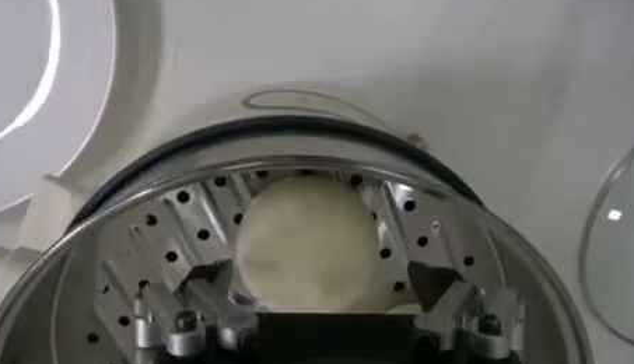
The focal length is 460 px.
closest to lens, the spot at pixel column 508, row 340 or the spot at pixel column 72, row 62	The spot at pixel column 508, row 340
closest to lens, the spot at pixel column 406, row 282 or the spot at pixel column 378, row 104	The spot at pixel column 406, row 282
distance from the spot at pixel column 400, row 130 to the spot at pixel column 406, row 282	162 mm
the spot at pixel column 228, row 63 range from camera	367 mm
